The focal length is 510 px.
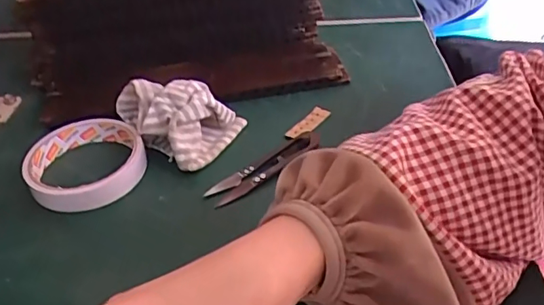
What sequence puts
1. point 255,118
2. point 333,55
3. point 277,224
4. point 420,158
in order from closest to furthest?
1. point 277,224
2. point 420,158
3. point 255,118
4. point 333,55

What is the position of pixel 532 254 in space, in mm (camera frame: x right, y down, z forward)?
(147, 57, 290)

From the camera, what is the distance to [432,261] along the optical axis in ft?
0.76

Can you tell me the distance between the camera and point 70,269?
0.33 m

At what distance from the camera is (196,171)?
39.1cm

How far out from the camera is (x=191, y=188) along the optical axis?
0.38 meters

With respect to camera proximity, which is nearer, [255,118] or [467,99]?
[467,99]

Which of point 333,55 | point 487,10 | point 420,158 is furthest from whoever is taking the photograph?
point 487,10

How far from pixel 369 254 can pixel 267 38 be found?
33.2 cm

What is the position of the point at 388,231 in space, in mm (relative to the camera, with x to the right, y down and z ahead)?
(52, 35, 230)

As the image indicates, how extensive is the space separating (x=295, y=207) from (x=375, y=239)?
0.04 metres

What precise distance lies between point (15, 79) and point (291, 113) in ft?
0.88

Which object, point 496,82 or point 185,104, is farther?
point 185,104

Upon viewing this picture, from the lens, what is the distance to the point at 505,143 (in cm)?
28.6

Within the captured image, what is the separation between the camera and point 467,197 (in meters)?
0.27

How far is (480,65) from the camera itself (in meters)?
0.99

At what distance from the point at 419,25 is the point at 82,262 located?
43.0cm

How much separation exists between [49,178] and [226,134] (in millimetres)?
144

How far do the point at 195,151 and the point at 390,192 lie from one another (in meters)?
0.19

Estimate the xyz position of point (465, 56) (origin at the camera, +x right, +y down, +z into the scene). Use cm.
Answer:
(35.7, -17.8, 95.2)

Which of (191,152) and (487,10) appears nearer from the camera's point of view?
(191,152)

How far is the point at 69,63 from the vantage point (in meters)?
0.48

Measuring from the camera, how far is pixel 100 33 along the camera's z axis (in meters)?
0.47
